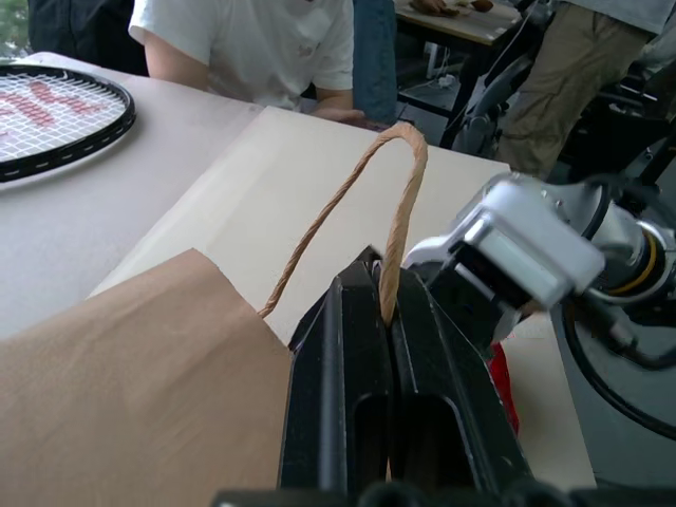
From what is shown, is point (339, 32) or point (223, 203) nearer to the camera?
point (223, 203)

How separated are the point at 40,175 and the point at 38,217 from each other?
0.069 m

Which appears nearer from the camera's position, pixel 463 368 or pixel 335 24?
pixel 463 368

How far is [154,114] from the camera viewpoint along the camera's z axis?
0.545 meters

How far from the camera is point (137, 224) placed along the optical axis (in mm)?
379

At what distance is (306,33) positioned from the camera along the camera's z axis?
0.786 metres

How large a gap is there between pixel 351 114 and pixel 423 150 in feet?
2.761

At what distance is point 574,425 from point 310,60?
796 mm

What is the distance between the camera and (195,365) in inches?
4.98

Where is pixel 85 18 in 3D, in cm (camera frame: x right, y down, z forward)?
(-44.4, -41.7, 70.8)

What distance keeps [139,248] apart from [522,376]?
1.081 ft

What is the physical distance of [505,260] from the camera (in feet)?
0.516

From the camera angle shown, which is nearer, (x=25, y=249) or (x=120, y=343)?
(x=120, y=343)

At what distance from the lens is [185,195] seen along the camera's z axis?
424 millimetres

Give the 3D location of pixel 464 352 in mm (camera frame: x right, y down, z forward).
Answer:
(20, 15, 67)

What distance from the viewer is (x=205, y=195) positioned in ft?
1.410

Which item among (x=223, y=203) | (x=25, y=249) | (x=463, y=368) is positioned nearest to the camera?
(x=463, y=368)

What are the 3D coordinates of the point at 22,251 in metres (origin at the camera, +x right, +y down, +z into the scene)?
(-0.254, -0.004, 0.326)

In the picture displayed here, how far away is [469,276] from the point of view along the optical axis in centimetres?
16.7

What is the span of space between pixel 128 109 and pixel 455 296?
495 millimetres

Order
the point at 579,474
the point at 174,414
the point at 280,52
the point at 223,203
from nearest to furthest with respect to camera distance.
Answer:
the point at 174,414 → the point at 579,474 → the point at 223,203 → the point at 280,52

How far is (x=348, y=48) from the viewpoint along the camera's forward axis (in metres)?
0.883

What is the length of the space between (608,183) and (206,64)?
2.116 ft
